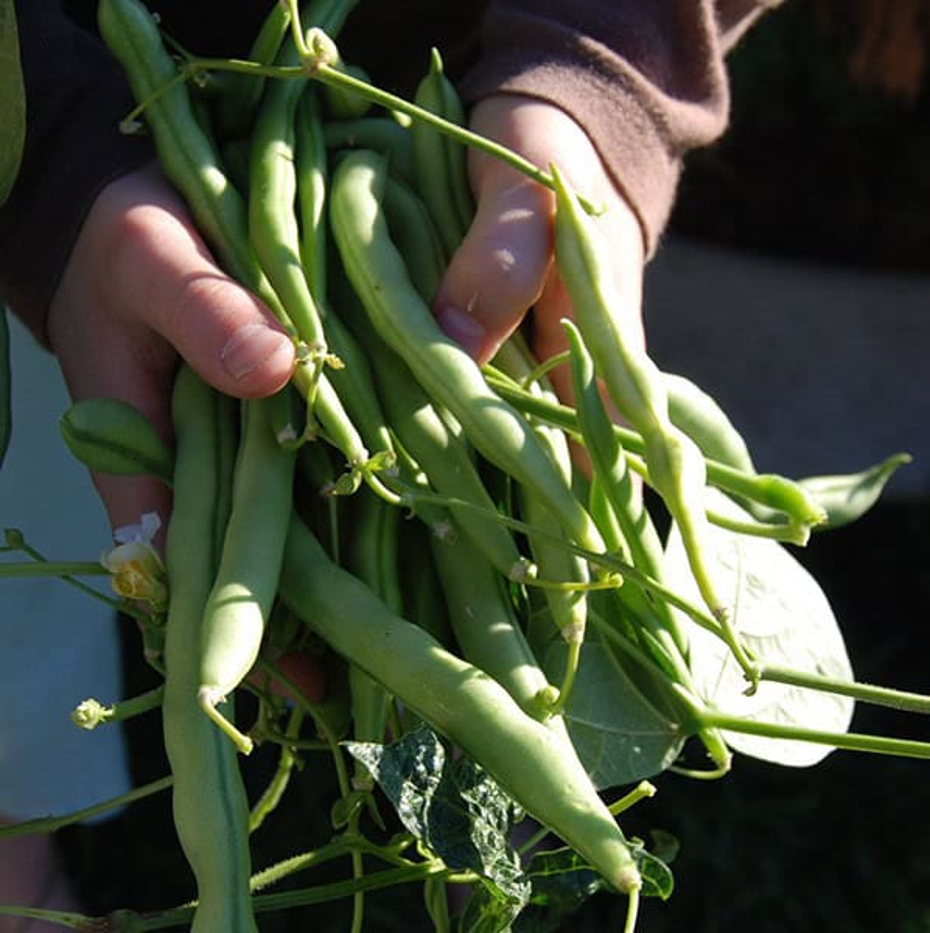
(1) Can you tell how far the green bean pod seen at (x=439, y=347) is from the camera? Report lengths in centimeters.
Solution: 54cm.
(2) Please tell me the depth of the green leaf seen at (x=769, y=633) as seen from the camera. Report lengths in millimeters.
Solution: 572mm.
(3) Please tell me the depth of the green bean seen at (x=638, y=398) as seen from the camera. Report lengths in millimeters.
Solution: 524mm.
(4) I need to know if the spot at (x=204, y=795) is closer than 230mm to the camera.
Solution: No.
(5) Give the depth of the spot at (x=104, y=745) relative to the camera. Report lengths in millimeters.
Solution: 712mm.
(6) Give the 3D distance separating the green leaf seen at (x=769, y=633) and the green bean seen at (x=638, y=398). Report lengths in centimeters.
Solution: 8cm.
